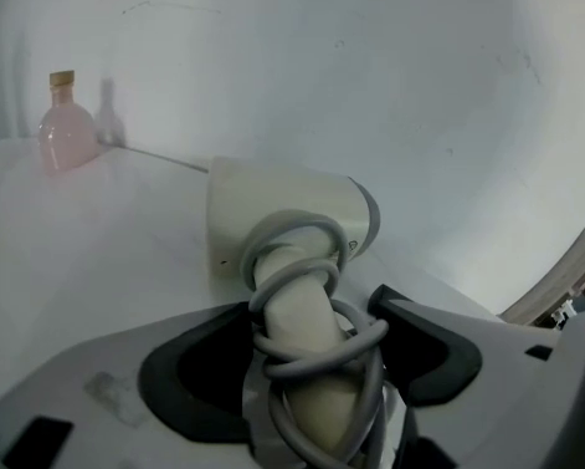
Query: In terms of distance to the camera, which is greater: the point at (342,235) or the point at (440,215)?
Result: the point at (440,215)
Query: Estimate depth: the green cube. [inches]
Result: There isn't a green cube in this view.
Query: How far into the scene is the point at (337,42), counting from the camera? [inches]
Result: around 4.9 in
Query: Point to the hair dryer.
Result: (282,224)
